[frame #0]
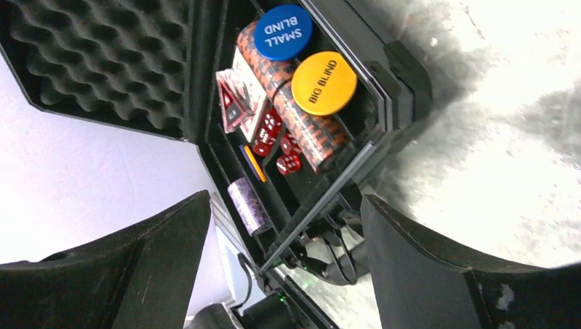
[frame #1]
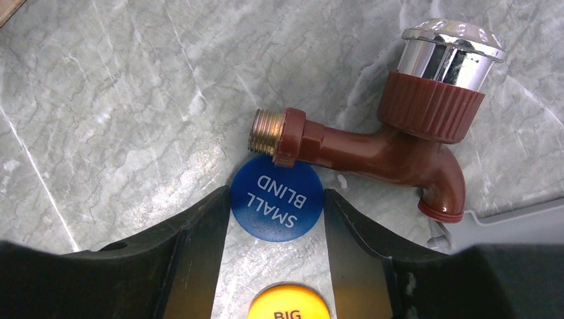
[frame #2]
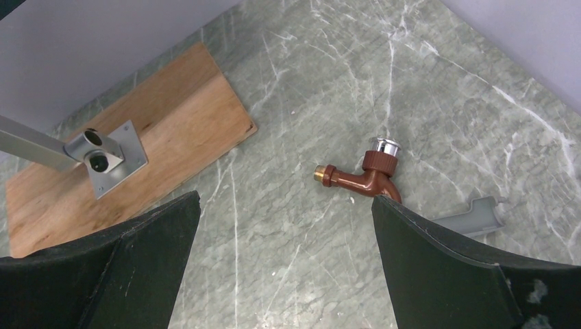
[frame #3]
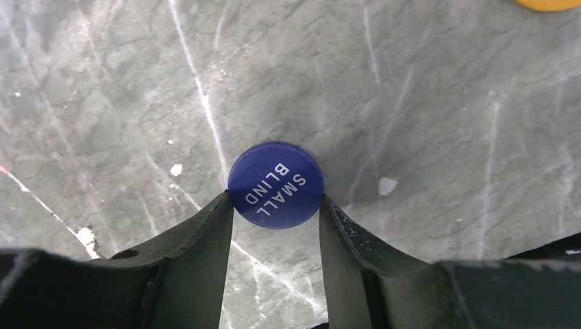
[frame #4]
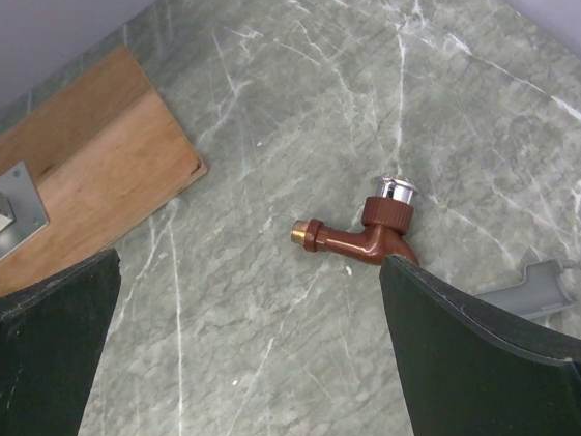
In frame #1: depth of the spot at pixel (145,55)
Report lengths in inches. 5.4
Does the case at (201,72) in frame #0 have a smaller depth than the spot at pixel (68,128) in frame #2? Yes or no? Yes
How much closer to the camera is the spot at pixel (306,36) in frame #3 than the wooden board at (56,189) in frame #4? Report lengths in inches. 13.8
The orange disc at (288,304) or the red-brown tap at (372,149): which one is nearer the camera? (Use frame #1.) red-brown tap
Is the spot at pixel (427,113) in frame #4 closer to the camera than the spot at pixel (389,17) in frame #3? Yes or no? No
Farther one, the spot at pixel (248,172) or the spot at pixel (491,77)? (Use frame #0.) spot at pixel (248,172)
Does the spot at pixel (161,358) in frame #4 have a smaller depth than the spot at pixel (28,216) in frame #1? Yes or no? No
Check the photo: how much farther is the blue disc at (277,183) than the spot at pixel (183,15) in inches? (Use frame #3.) 0.9
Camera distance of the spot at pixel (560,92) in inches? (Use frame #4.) 15.0
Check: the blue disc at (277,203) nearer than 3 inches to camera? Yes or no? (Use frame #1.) No
